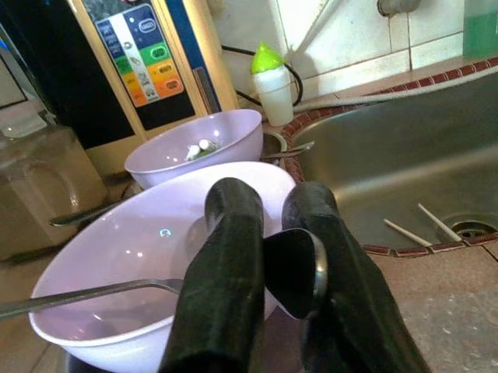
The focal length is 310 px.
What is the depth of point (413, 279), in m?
0.170
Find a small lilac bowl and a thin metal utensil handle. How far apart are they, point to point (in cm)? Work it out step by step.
Small lilac bowl: pixel (158, 161), depth: about 33.5 cm
Thin metal utensil handle: pixel (40, 305), depth: about 15.0 cm
Difference in the image plane: about 8.4 cm
Depth difference = 33.5 - 15.0 = 18.5 cm
Total distance = sqrt(difference in the image plane^2 + depth difference^2) = sqrt(8.4^2 + 18.5^2) = 20.3 cm
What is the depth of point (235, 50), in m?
0.500
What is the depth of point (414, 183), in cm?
49.2
